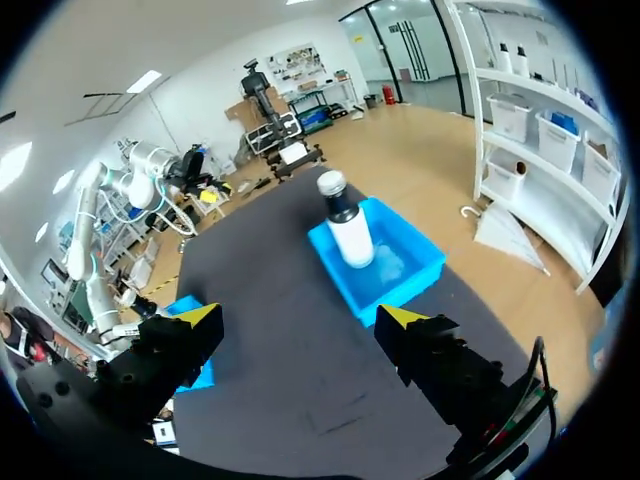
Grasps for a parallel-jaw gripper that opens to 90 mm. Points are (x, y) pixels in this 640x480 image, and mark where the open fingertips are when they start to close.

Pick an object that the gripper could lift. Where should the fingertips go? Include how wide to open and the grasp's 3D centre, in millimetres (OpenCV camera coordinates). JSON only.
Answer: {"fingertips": [[317, 202], [354, 188]], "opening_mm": 62, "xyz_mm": [43, -60, 323]}

